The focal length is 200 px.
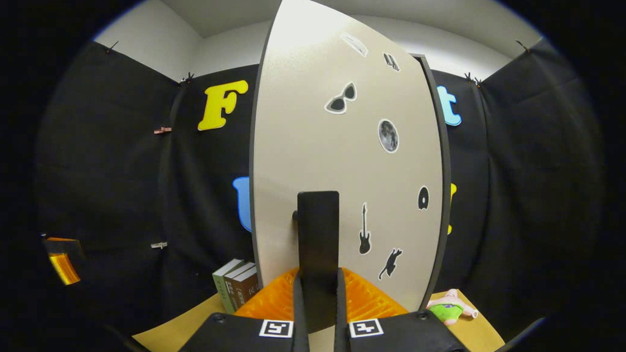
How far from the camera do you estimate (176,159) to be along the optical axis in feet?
2.921

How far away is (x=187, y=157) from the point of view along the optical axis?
2.923ft

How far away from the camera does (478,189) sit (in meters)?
0.769

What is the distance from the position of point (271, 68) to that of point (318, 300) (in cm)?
23.2

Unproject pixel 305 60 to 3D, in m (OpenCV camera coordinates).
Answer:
(-0.010, -0.142, 0.175)

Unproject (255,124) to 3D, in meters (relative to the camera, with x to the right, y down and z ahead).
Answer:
(-0.047, -0.048, 0.148)

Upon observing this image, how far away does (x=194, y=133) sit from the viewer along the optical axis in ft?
2.953

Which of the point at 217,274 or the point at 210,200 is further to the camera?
the point at 210,200

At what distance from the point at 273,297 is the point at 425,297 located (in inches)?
16.71

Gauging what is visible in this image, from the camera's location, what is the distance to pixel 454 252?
0.777 m

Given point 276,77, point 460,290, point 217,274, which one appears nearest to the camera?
point 276,77

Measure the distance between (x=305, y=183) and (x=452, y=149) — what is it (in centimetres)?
96.9

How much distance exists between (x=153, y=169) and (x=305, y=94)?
108.5cm

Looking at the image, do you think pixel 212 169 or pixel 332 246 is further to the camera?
pixel 212 169

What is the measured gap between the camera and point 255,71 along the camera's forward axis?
35.99 inches

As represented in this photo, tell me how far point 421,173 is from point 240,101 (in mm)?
936

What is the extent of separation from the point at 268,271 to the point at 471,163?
3.611 ft

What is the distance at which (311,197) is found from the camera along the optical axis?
13.2 cm

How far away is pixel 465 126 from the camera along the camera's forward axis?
2.584 ft

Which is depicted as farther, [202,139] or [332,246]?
[202,139]

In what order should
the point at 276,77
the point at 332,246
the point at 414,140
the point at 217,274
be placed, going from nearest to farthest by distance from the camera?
the point at 332,246 → the point at 276,77 → the point at 414,140 → the point at 217,274

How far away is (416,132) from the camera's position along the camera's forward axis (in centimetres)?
27.2

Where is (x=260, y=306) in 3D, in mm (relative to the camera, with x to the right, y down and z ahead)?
(-31, 84, 84)
